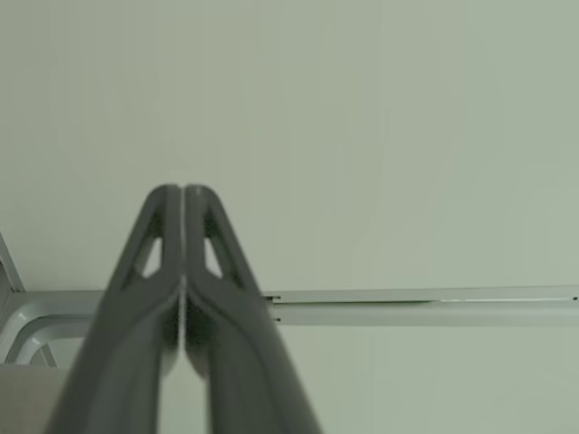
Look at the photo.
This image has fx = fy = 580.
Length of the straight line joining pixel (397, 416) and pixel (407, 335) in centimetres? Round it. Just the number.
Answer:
22
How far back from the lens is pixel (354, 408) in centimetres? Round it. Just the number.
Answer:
110
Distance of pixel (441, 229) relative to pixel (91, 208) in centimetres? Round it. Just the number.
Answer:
49
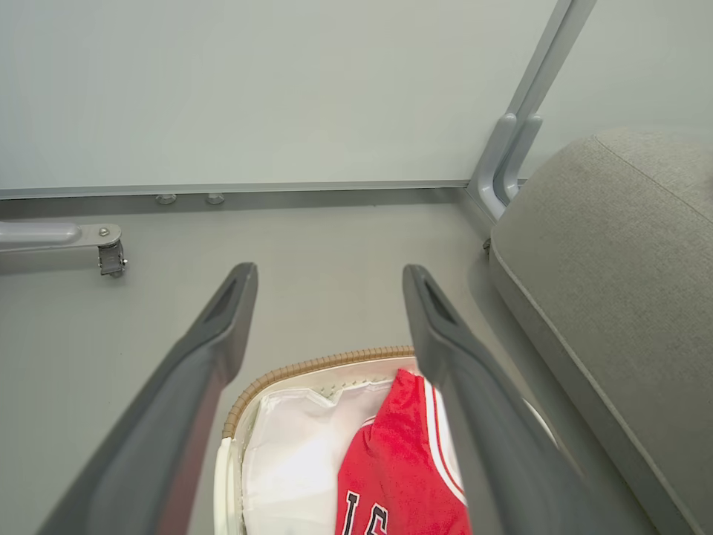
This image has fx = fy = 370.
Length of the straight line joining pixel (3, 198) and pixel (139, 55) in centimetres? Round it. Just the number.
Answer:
35
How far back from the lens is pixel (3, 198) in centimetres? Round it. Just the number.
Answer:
54
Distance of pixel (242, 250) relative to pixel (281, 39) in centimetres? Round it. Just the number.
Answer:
35
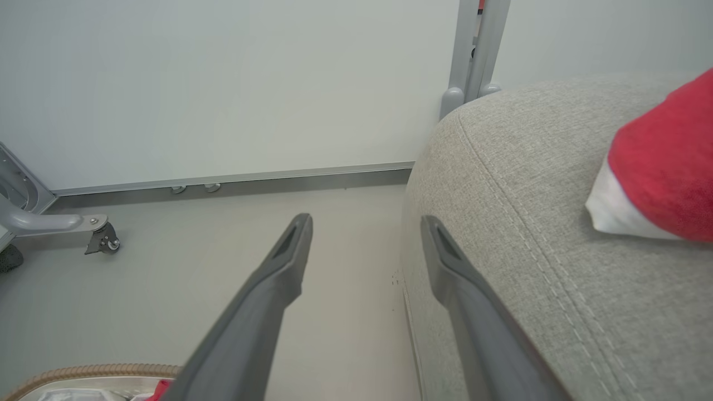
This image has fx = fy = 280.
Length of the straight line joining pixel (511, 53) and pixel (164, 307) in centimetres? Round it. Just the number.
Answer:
76
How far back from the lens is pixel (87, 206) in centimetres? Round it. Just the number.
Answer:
71
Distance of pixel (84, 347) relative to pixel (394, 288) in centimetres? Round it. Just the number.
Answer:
54
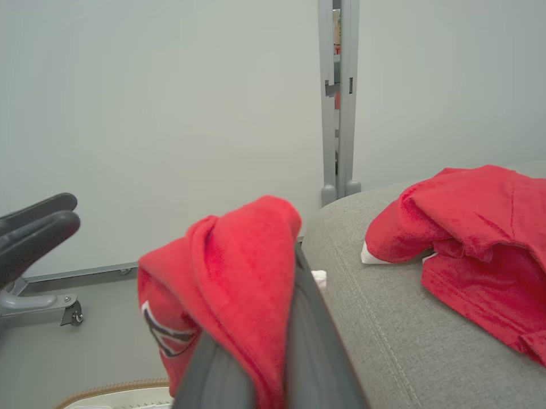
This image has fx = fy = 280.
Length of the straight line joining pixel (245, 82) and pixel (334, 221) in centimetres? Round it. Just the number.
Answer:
39
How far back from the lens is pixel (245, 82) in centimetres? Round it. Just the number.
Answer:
62
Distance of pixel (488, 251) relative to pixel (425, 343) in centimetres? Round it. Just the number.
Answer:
10
